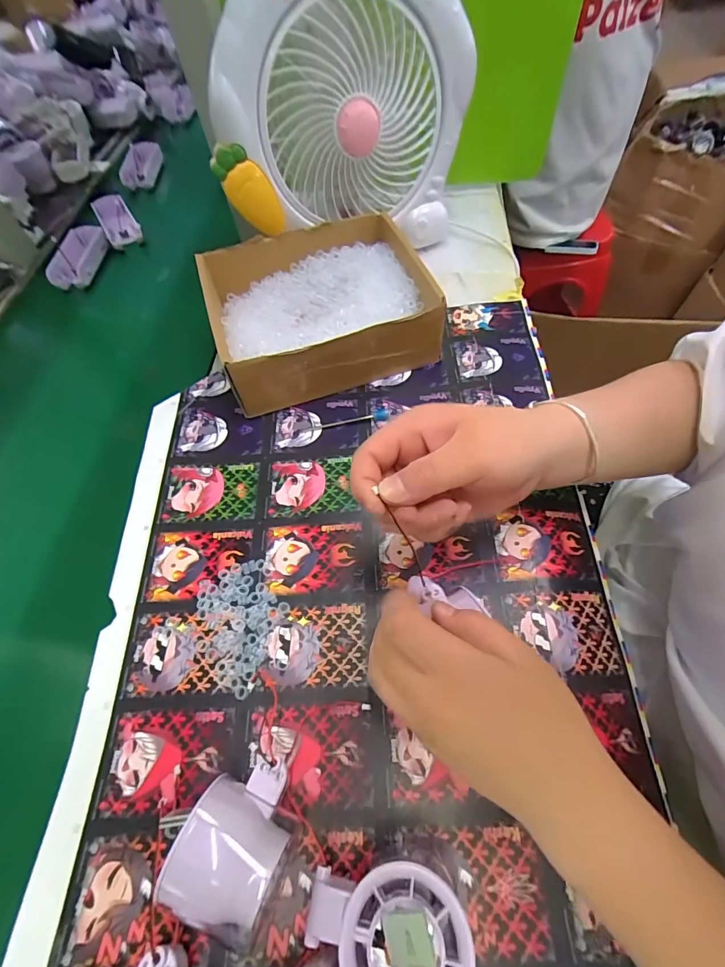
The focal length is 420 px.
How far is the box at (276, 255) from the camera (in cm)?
42.9
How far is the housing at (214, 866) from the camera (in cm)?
23.3
